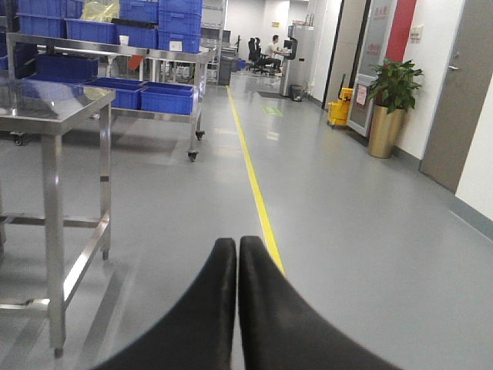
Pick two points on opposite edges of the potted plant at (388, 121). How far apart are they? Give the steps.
Actual size ≈ 95.2 cm
Edges: (382, 157), (400, 61)
Size in pixels = √((400 - 382)² + (157 - 61)²) = 98 px
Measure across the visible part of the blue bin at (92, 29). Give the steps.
Actual size ≈ 13.9 cm
Edges: (91, 40), (93, 21)
Size in pixels = √((93 - 91)² + (40 - 21)²) = 19 px
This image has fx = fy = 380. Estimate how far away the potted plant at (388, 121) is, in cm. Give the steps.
Depth = focal length · actual size / size in pixels = 380 · 95.2 / 98 = 369.1 cm
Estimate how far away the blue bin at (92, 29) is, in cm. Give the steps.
Depth = focal length · actual size / size in pixels = 380 · 13.9 / 19 = 278.0 cm
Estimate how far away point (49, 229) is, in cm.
104.5
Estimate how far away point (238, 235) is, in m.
2.084
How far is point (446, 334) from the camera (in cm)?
152.4
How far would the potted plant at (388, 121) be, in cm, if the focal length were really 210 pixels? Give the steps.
Depth = focal length · actual size / size in pixels = 210 · 95.2 / 98 = 204.0 cm
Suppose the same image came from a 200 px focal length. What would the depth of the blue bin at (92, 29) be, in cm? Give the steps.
Depth = focal length · actual size / size in pixels = 200 · 13.9 / 19 = 146.3 cm
